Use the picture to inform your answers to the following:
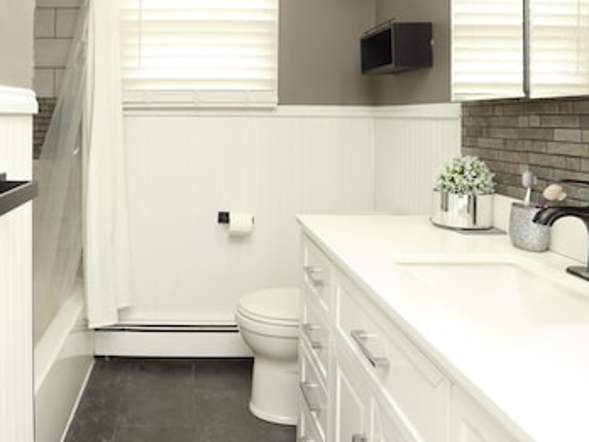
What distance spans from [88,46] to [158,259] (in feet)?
3.57

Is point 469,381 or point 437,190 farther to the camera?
point 437,190

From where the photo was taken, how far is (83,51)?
8.59 feet

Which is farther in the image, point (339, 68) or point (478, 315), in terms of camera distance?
point (339, 68)

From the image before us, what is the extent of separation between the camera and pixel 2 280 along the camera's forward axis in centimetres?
109

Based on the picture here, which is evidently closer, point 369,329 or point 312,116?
point 369,329

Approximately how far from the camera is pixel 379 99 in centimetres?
303

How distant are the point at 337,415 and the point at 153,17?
2186mm

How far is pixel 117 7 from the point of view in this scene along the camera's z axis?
2.68m

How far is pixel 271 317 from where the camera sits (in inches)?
91.6

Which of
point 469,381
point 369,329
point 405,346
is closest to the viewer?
point 469,381

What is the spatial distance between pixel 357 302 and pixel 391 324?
24 cm

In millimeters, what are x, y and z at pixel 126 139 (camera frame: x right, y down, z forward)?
(-837, -403, 2977)

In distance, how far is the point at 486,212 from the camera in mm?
1907

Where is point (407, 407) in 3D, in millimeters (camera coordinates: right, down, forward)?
(182, 305, 1047)

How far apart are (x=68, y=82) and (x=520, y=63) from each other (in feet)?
5.88

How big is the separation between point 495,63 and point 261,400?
1532 mm

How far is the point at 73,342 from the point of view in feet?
8.01

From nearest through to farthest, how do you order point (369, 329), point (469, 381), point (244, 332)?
point (469, 381), point (369, 329), point (244, 332)

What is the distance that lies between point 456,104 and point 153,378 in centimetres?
178

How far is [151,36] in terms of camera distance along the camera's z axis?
2.94 meters

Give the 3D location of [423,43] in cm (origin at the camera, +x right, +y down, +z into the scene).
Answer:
(50, -69, 240)

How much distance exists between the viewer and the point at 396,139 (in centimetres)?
280
